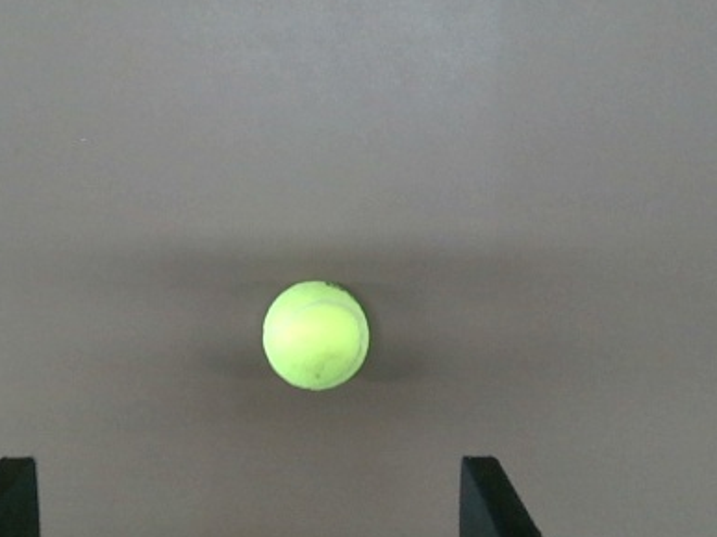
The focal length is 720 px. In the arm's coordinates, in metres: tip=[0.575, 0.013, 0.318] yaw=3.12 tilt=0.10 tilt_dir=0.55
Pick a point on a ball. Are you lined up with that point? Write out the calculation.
Ball: at (314, 334)
Going straight down, the gripper lands at: (322, 227)
Offset right in the picture ~ -0.003 m
Offset up in the picture ~ -0.055 m
Picture right, in the arm's axes = (cos(yaw), sin(yaw)) = (cos(3.12), sin(3.12)) = (-1.000, 0.022)
Picture up, in the arm's axes = (-sin(yaw), cos(yaw)) = (-0.022, -1.000)
Move = offset right * picture right + offset up * picture up = -0.003 * (-1.000, 0.022) + (-0.055) * (-0.022, -1.000) = (0.004, 0.055) m
New position = tip + move = (0.575, 0.013) + (0.004, 0.055) = (0.579, 0.068) m
Distance to move = sqrt(0.004**2 + 0.055**2) = 0.055 m
Lined up (within 0.02 m)? 0.055 >= 0.02, so no
